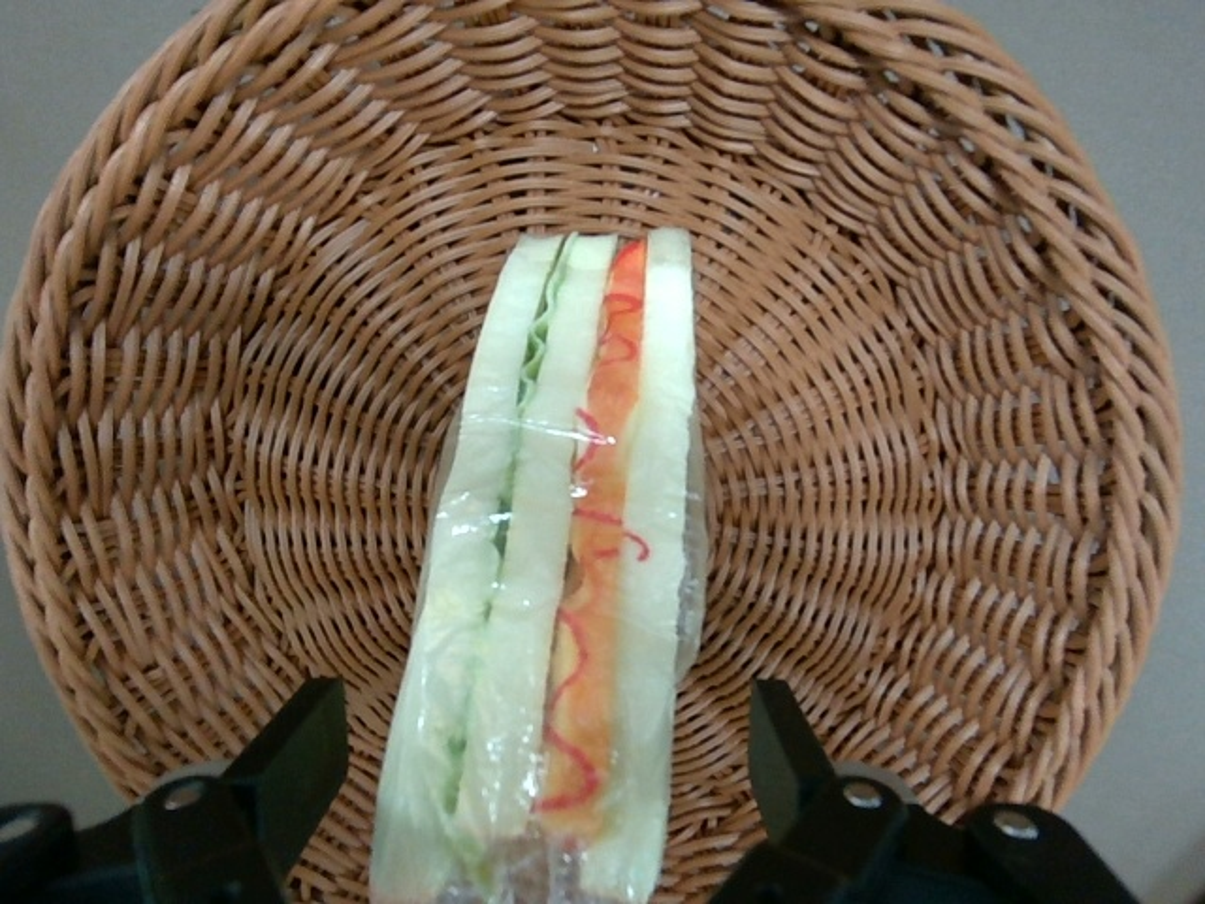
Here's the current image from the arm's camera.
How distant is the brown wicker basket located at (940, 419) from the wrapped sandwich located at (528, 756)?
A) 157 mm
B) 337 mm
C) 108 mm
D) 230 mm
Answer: A
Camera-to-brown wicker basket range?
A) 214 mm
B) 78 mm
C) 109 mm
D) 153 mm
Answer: A
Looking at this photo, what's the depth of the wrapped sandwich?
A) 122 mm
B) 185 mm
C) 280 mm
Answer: A
